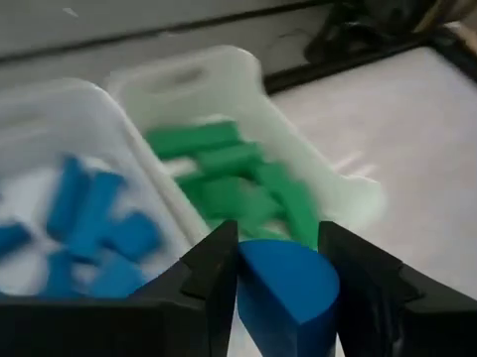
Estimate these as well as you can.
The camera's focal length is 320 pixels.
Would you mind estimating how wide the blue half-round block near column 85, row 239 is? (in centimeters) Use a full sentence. From the image, the width of the blue half-round block near column 85, row 239 is estimated at 2.4 cm.
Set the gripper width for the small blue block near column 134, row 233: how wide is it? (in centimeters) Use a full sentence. The small blue block near column 134, row 233 has a width of 3.3 cm.
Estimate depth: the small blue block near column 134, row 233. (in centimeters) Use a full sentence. The range from the camera to the small blue block near column 134, row 233 is 23.4 cm.
